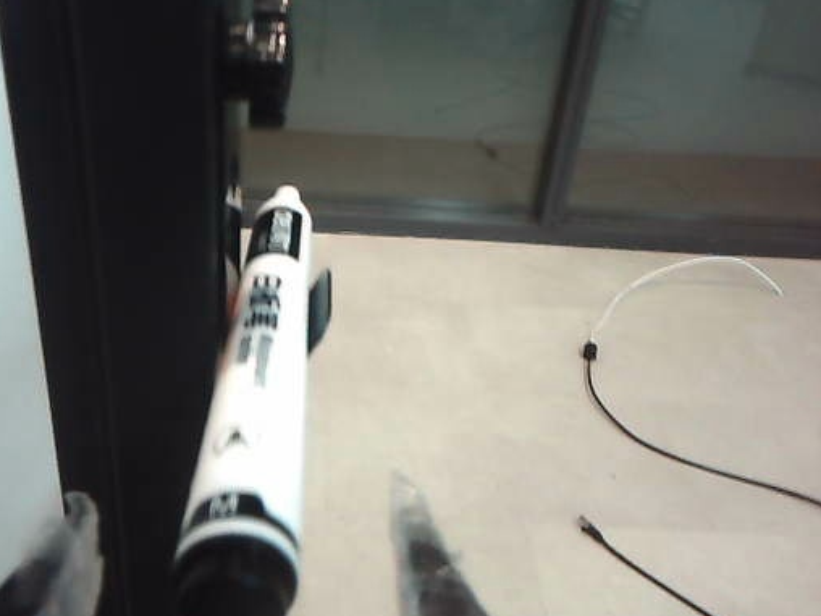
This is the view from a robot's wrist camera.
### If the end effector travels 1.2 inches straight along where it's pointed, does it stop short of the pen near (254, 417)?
No.

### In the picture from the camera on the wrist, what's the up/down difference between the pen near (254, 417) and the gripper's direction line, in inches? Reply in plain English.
To bring the jaws onto the pen near (254, 417) vertically in the wrist view, the gripper should travel 0.2 inches up.

